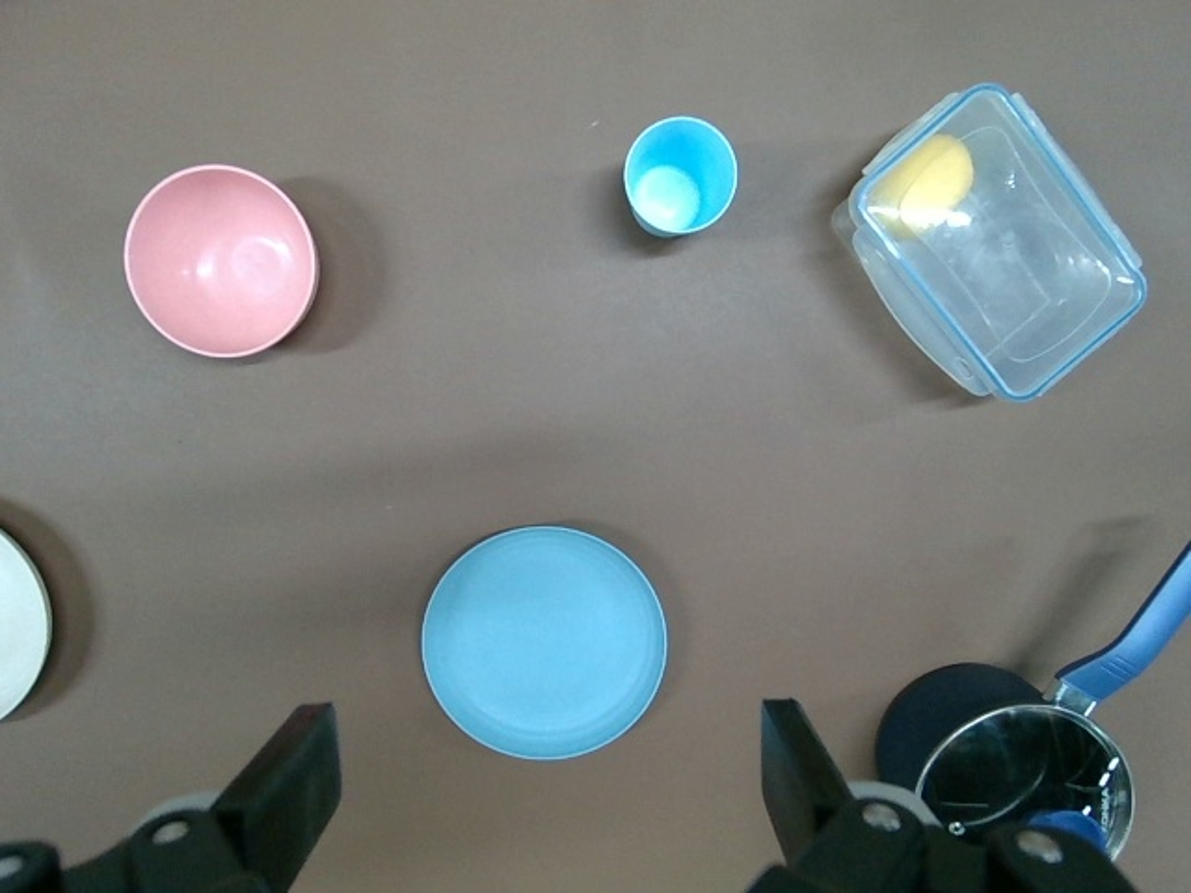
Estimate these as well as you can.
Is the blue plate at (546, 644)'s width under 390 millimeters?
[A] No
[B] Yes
[B]
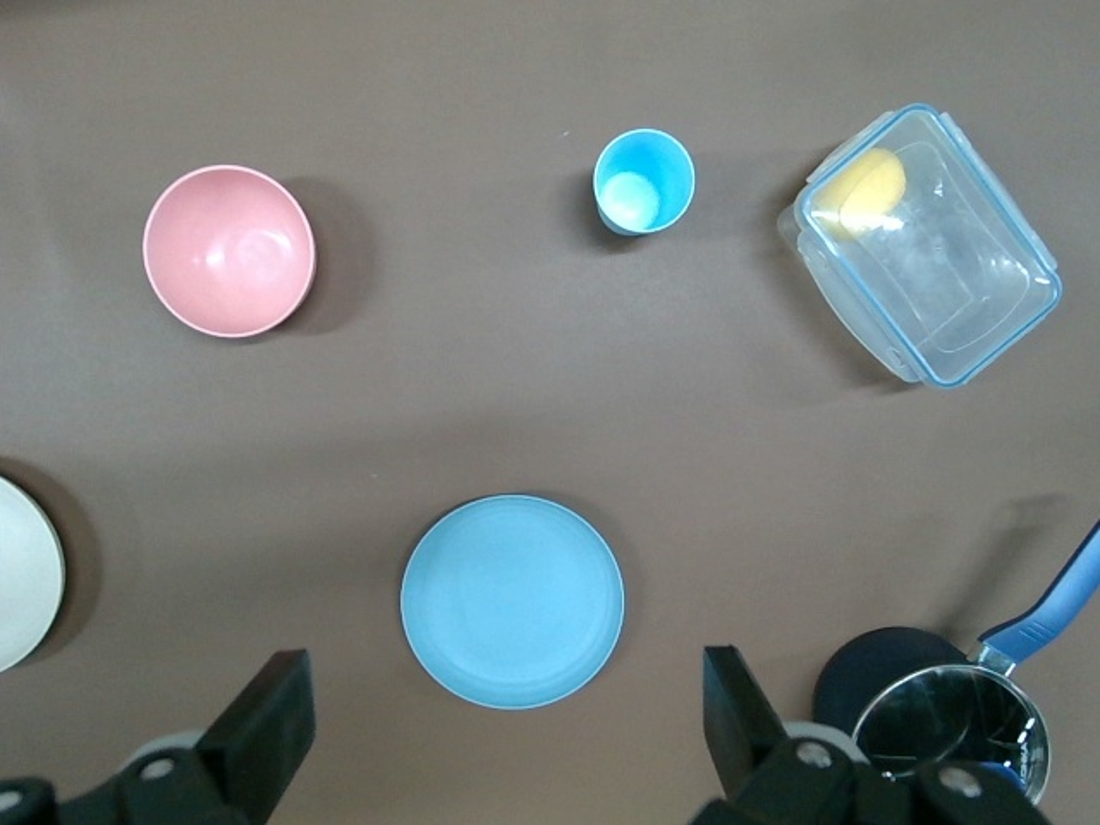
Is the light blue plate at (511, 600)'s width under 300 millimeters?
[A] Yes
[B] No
[A]
